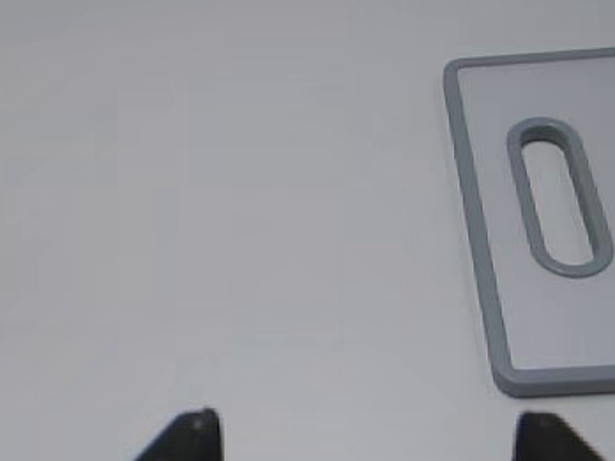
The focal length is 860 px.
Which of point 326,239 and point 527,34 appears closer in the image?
point 326,239

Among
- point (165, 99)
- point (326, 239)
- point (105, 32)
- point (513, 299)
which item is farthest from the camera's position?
point (105, 32)

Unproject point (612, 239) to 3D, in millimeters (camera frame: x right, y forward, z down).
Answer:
(149, 419, 4)

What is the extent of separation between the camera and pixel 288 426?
37.8 cm

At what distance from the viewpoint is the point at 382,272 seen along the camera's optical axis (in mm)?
427

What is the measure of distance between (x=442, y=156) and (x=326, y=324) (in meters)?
0.126

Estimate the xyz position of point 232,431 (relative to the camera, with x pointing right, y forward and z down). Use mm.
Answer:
(-33, 378, 88)

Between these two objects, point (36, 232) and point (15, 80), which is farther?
point (15, 80)

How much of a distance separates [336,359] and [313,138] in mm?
148

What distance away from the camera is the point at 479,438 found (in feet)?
1.198

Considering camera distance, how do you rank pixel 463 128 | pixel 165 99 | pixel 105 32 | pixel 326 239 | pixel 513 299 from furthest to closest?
pixel 105 32 > pixel 165 99 > pixel 463 128 > pixel 326 239 > pixel 513 299

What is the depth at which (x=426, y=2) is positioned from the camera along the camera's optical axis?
56.7 cm

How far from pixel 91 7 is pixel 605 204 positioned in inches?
14.29

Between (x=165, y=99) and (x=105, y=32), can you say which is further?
(x=105, y=32)

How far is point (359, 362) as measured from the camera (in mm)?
395

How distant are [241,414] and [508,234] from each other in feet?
0.518

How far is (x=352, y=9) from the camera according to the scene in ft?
1.870

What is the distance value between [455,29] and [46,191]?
0.266m

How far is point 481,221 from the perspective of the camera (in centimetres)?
43.6

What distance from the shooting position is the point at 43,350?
0.416 metres

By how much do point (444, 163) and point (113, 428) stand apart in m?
0.220

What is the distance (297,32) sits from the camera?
0.558 m

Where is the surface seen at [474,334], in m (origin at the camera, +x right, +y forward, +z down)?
(0.078, 0.399, 0.048)
